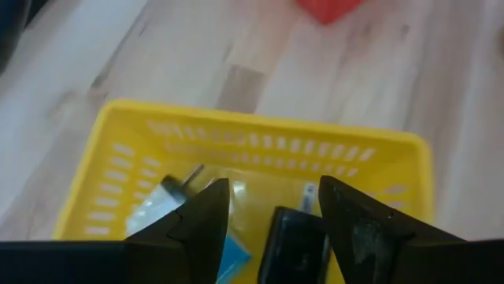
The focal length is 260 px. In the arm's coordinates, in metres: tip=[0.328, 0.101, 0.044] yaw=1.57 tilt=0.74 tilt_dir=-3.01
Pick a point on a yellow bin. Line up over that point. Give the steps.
Yellow bin: at (273, 154)
Where the gripper would land: (280, 206)
Error right in the picture ≈ -0.002 m
Error up in the picture ≈ 0.024 m
Picture right, in the arm's axes = (cos(yaw), sin(yaw)) = (cos(1.57), sin(1.57)) = (0.001, 1.000)
Picture up, in the arm's axes = (-sin(yaw), cos(yaw)) = (-1.000, 0.001)
Move = error right * picture right + error up * picture up = -0.002 * (0.001, 1.000) + 0.024 * (-1.000, 0.001) = (-0.024, -0.002) m
Target = tip + move = (0.328, 0.101) + (-0.024, -0.002) = (0.304, 0.099) m
Distance to move = sqrt((-0.024)^2 + (-0.002)^2) = 0.024 m
Lined up before moving (within 0.02 m)? 0.024 >= 0.02, so no
